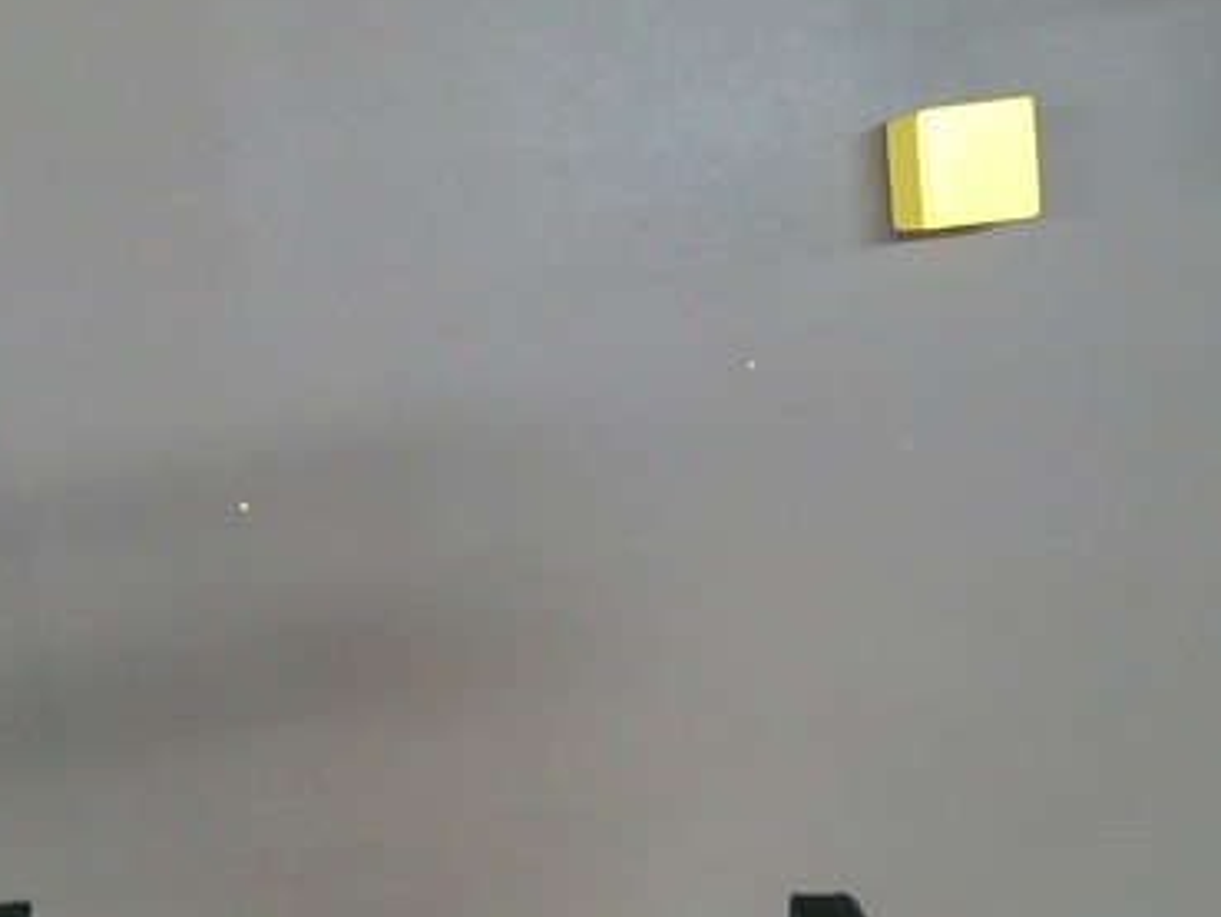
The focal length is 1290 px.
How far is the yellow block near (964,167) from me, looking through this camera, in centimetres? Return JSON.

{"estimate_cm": 53.1}

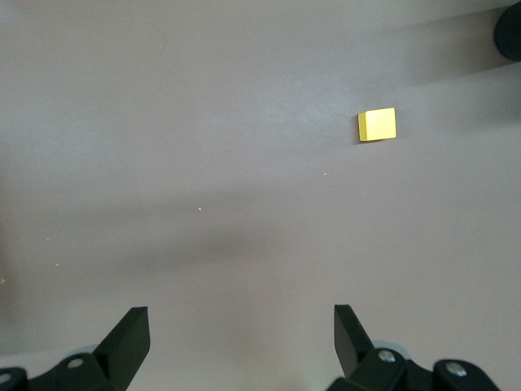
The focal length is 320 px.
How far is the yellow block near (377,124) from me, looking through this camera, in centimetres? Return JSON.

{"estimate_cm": 52.9}

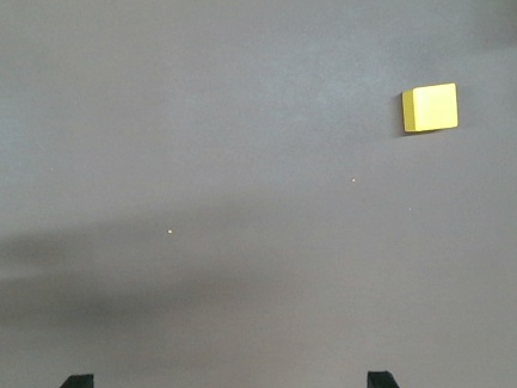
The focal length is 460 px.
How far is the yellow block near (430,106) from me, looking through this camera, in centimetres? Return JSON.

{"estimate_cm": 52.9}

